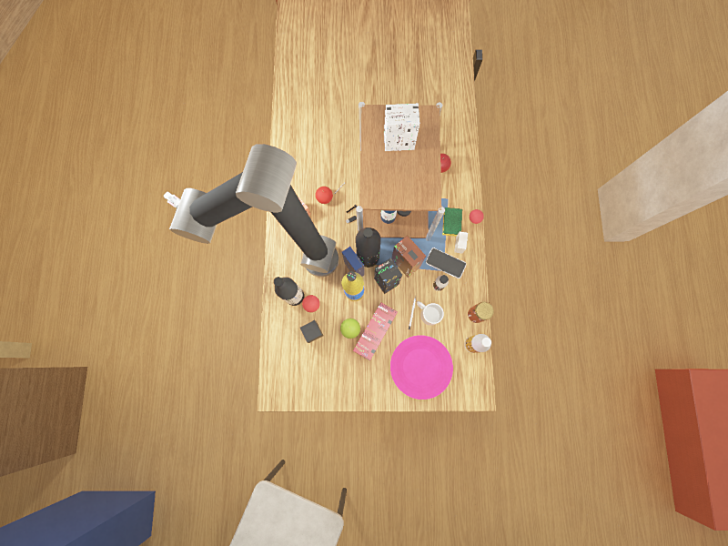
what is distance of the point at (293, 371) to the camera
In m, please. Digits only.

1.56

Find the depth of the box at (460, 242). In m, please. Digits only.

1.59

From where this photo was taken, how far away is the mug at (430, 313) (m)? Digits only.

1.59

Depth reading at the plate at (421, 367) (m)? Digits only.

1.55

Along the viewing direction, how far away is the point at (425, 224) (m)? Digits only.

1.66

